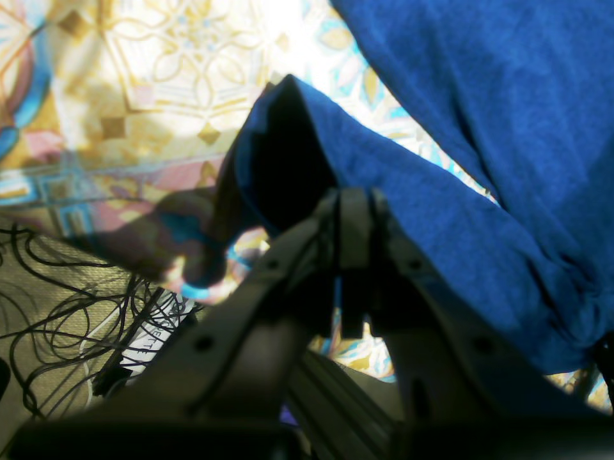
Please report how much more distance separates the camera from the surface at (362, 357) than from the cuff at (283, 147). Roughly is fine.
67 millimeters
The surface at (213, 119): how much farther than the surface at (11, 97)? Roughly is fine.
28 millimeters
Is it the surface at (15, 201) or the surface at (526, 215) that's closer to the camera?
The surface at (15, 201)
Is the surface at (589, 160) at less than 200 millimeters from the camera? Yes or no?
No
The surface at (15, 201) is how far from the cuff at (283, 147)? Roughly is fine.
94 millimeters
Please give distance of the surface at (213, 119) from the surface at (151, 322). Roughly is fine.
775 millimeters
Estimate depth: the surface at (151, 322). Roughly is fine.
821 millimeters
